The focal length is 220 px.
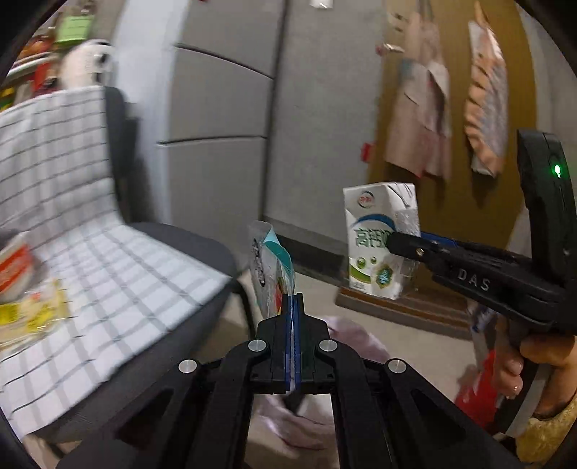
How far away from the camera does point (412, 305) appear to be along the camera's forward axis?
2.930 ft

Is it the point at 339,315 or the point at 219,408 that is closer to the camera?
the point at 219,408

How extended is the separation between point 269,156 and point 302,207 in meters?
0.281

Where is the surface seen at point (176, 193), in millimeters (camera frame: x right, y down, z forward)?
(-298, -135, 515)

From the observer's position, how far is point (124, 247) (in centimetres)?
29.7

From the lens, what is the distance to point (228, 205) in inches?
29.57

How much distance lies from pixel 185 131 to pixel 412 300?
3.612 feet

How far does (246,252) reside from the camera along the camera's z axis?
38.69 inches

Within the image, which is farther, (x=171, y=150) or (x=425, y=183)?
(x=425, y=183)

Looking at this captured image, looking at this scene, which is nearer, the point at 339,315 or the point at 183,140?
the point at 183,140

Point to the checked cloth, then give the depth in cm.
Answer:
(108, 259), 26.2 cm

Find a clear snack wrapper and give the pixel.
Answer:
(271, 266)

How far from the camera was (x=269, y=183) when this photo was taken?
1.009 m

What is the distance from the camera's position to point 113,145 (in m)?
0.325

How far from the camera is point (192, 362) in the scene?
2.55 inches

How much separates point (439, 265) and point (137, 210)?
715 mm

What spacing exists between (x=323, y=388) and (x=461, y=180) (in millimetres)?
913

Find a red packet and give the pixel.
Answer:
(479, 382)

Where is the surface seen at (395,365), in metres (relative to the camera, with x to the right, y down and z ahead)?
(0.036, 0.041, 0.063)

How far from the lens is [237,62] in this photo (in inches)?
20.05
